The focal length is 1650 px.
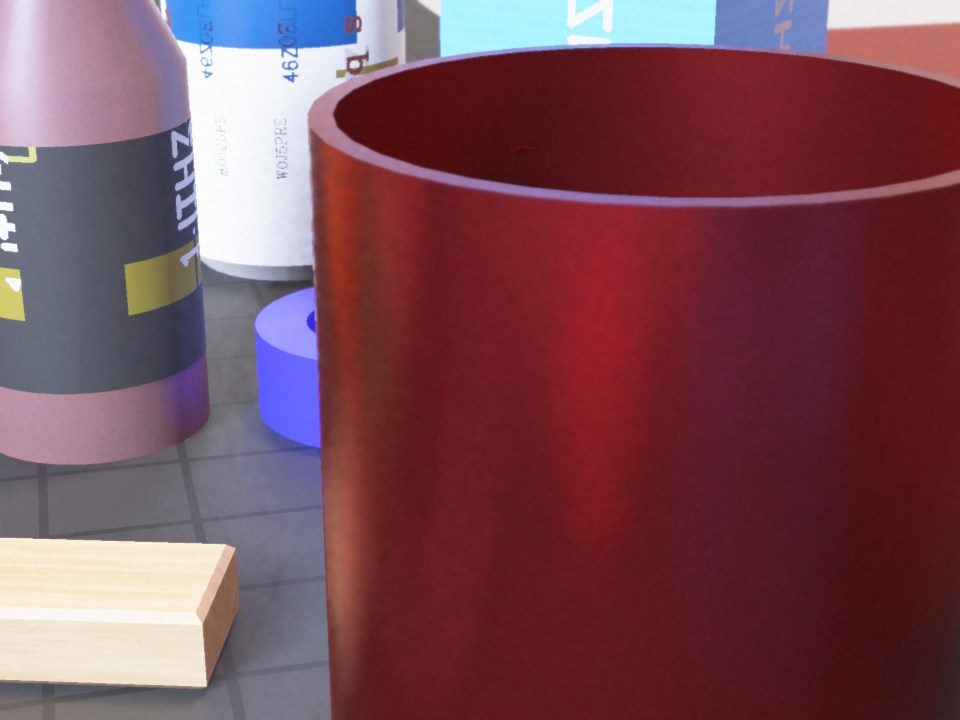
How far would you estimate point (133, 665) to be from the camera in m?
0.247

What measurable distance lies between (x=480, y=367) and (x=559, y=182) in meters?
0.076

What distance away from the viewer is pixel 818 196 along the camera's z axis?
0.162m

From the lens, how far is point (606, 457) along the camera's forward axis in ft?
0.557

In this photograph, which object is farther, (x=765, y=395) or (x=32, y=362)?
(x=32, y=362)

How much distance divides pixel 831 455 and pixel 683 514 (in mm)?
17

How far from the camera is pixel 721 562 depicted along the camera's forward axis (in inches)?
6.81

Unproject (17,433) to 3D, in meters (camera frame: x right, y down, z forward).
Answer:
(-0.091, 0.014, 0.325)

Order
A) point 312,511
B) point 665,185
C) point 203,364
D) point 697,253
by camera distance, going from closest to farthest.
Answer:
1. point 697,253
2. point 665,185
3. point 312,511
4. point 203,364

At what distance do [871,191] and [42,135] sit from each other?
182 mm

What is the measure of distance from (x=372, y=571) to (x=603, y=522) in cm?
3.4

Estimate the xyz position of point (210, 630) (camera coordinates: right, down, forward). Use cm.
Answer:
(-4.1, 4.1, 24.9)

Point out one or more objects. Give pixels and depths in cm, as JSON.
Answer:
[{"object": "mug", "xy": [639, 385], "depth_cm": 16.6}]

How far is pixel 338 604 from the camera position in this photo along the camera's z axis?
0.207 meters

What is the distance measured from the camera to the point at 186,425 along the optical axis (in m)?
0.335

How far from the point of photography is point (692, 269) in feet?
0.530

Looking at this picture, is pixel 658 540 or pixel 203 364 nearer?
pixel 658 540

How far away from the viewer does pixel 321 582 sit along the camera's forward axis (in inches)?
11.02
